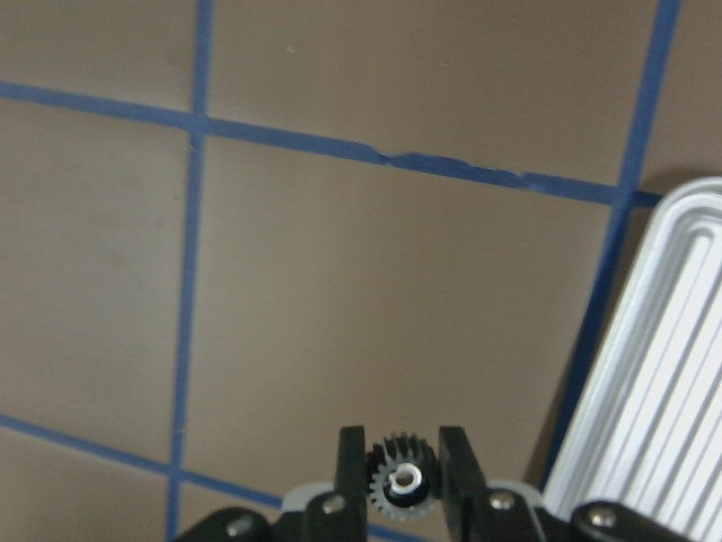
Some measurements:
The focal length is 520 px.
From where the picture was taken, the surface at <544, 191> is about 275 mm away.
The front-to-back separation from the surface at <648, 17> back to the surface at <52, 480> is 148 mm.
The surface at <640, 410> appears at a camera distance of 287 mm.
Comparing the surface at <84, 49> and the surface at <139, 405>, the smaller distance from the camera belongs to the surface at <84, 49>.
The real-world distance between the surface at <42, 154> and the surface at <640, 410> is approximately 394 mm.
